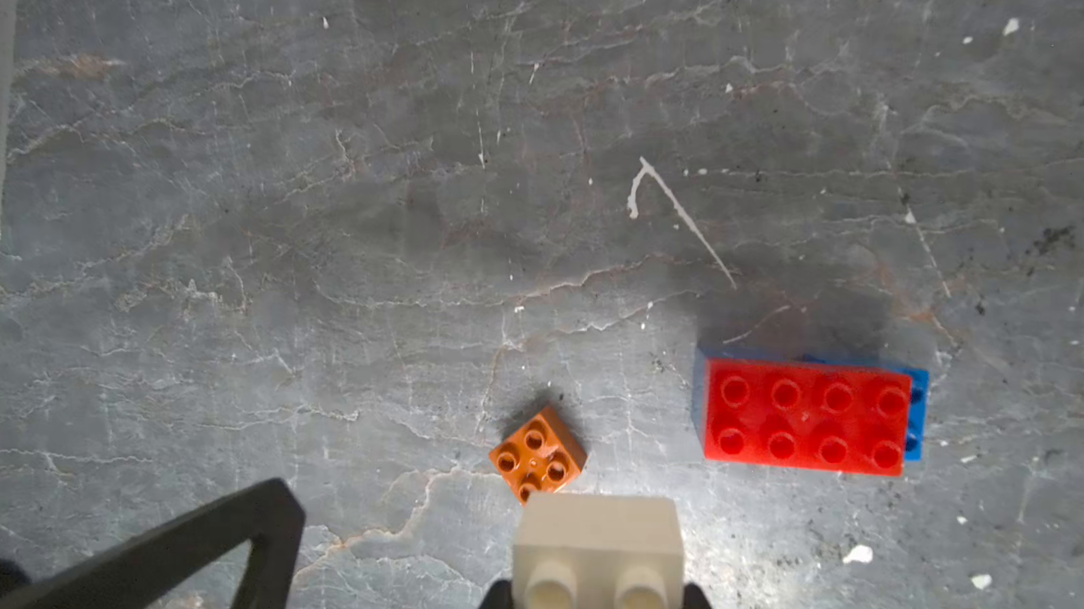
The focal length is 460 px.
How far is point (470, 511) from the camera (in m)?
0.226
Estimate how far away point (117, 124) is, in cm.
23.1
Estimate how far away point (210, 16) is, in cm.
22.1
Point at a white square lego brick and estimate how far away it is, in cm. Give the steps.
Location: (598, 548)
Edge pixels: (514, 599), (679, 607)
Size in the image = √((679 - 514)² + (607 - 599)²) = 165 px
True size ≈ 2.9 cm
Depth = focal length · true size / size in the image = 460 · 2.9 / 165 = 8.1 cm
